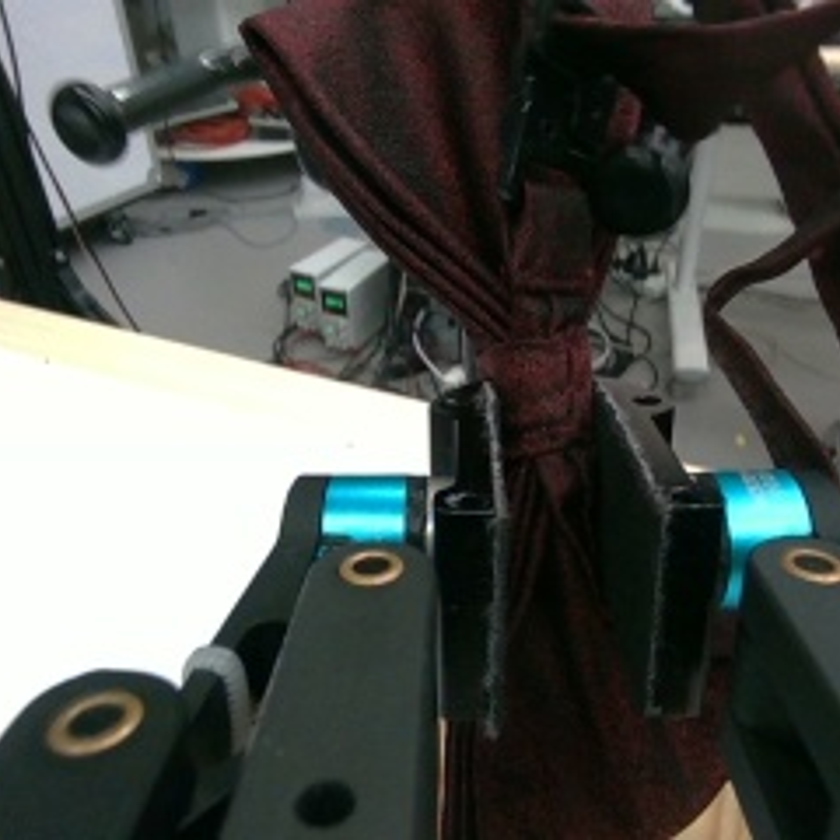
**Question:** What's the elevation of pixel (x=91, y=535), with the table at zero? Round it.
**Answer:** roughly 0 cm

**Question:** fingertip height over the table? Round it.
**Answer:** roughly 15 cm

